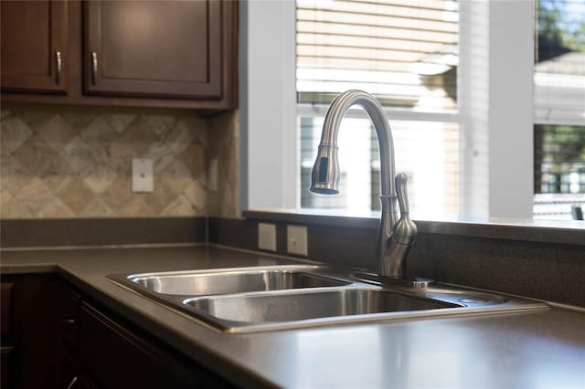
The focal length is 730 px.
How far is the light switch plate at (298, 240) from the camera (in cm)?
223.0
